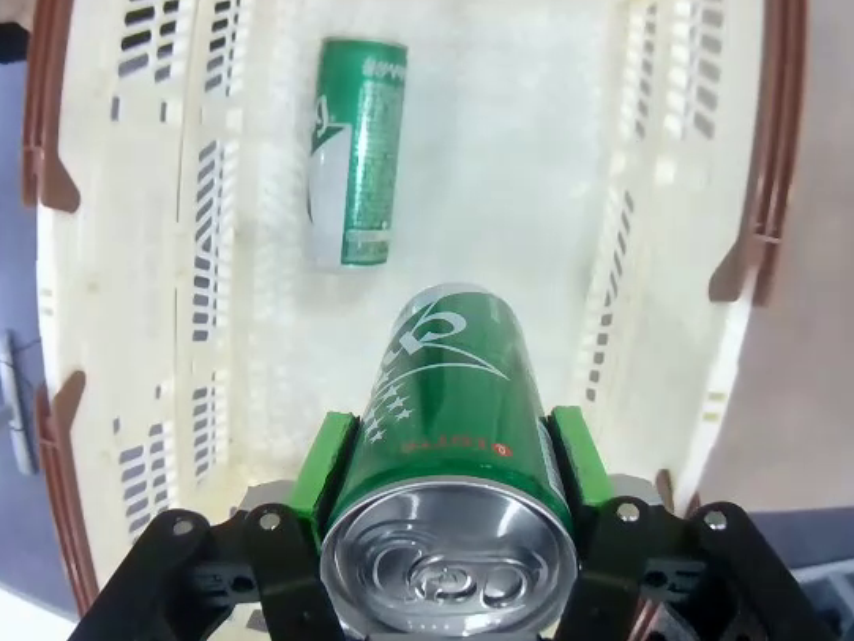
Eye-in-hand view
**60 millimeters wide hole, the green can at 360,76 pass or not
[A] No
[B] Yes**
[B]

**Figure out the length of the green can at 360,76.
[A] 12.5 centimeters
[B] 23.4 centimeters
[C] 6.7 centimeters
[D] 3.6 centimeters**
[A]

